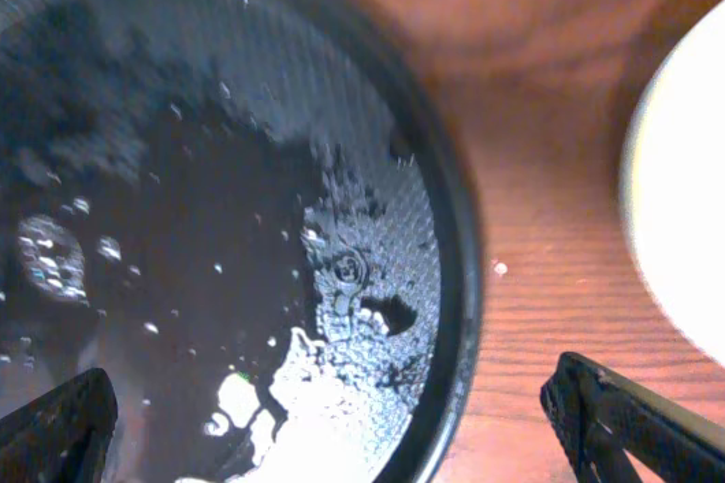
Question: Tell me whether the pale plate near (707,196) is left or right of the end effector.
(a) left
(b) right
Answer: b

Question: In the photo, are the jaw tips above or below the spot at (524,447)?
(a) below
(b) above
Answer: b

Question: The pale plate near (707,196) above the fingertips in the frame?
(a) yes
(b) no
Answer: a

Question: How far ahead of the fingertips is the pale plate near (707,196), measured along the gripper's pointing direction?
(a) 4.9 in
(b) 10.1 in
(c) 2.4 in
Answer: a

